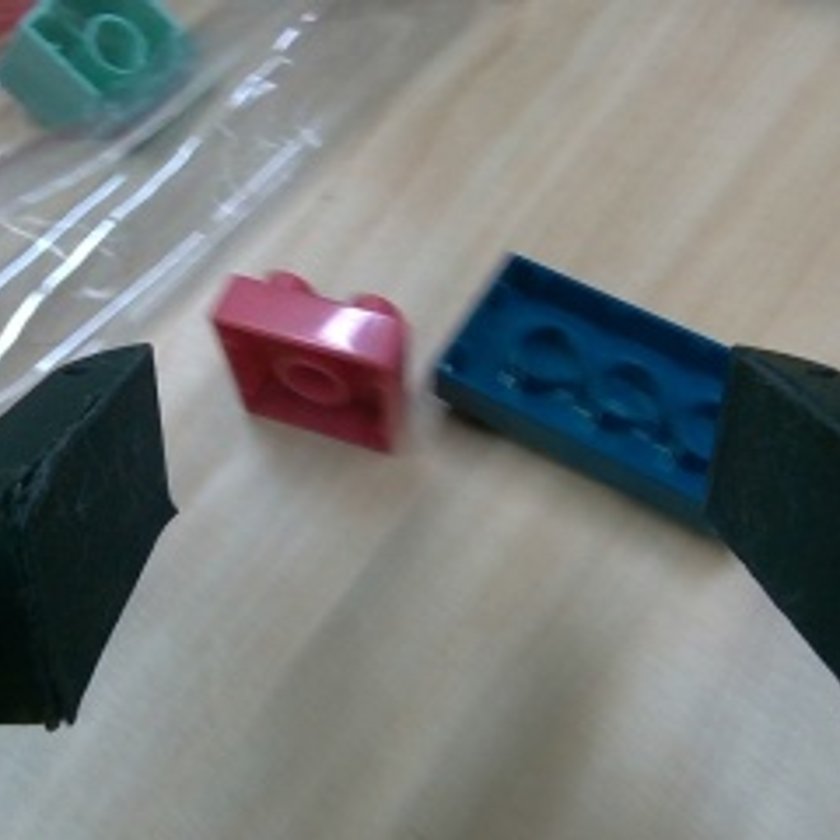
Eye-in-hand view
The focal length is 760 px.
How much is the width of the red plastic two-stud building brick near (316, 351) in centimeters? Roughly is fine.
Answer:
3 cm
